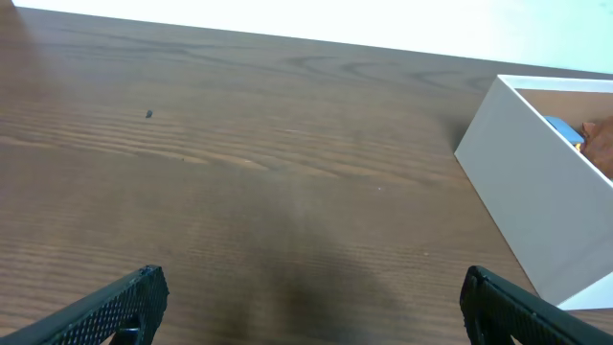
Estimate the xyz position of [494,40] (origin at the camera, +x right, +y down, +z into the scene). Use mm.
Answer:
(339, -240, 559)

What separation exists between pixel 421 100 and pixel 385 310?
323 millimetres

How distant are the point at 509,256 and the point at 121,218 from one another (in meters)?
0.341

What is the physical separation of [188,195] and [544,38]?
65.6cm

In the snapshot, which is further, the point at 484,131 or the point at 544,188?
the point at 484,131

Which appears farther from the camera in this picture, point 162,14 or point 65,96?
point 162,14

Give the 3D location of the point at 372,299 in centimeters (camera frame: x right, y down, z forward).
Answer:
(4.9, 9.6, 23.5)

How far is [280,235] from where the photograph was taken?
0.268 metres

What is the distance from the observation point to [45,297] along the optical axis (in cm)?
21.5

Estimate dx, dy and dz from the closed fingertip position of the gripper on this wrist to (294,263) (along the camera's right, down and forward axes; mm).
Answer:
(-10, 39, 156)

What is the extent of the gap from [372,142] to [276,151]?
0.116 meters

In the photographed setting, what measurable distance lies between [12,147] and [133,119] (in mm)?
114

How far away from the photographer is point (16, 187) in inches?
10.95

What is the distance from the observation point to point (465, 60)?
0.568m

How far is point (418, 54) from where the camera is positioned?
56.8 cm

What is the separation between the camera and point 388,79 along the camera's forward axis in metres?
0.488

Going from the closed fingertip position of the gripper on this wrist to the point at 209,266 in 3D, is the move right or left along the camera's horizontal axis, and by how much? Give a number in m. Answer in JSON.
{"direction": "left", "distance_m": 0.076}

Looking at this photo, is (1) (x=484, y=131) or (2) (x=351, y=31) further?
(2) (x=351, y=31)

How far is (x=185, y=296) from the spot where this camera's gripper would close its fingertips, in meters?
0.166

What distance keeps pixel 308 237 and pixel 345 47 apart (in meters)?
0.409

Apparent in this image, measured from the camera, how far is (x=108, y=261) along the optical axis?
23.7cm

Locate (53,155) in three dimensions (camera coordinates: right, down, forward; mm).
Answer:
(-257, -17, 310)

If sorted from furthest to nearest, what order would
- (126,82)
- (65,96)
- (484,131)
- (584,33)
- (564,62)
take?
(564,62) → (584,33) → (126,82) → (65,96) → (484,131)

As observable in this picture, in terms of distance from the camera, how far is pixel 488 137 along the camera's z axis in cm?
30.7

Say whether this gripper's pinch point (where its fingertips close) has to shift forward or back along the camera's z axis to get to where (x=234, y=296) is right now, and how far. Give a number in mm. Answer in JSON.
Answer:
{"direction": "forward", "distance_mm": 133}

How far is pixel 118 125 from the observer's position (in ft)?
1.156

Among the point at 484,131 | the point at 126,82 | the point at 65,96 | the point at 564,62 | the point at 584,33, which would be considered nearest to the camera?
the point at 484,131
